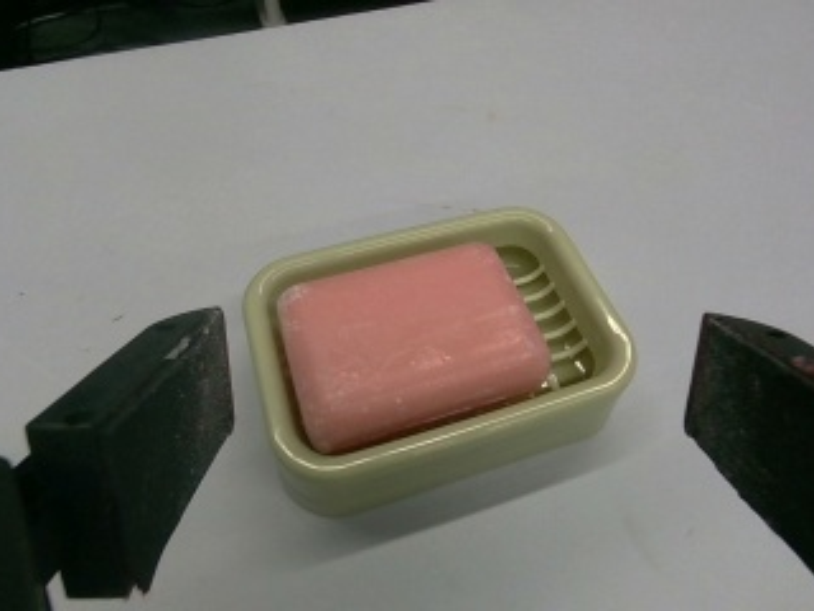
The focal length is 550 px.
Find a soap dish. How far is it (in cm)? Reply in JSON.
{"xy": [349, 482], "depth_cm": 16.1}
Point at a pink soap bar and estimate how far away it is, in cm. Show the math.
Position in the image: (418, 347)
Edge pixels: (290, 376), (529, 313)
Size in the image = sqrt((529 - 290)**2 + (376 - 313)**2) = 247 px
Actual size ~ 7.6 cm
Distance = focal length * actual size / size in the image = 550 * 7.6 / 247 = 16.9 cm
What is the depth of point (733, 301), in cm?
23.3
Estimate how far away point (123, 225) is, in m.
0.247
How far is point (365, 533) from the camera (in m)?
0.177
